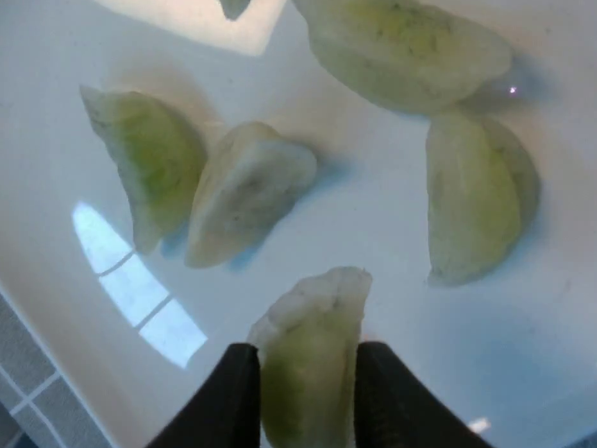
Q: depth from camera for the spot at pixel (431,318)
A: Around 0.194 m
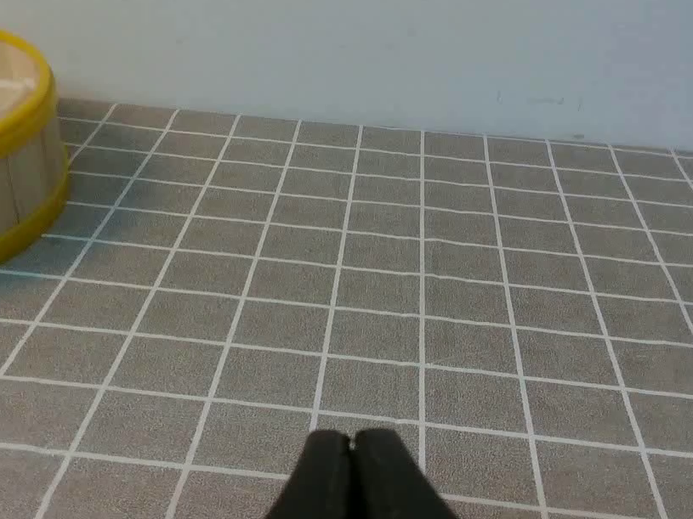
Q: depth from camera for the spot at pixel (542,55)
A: Around 0.578 m
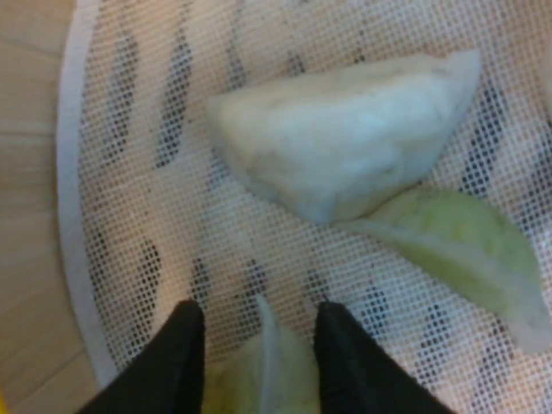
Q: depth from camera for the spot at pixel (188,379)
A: Around 0.093 m
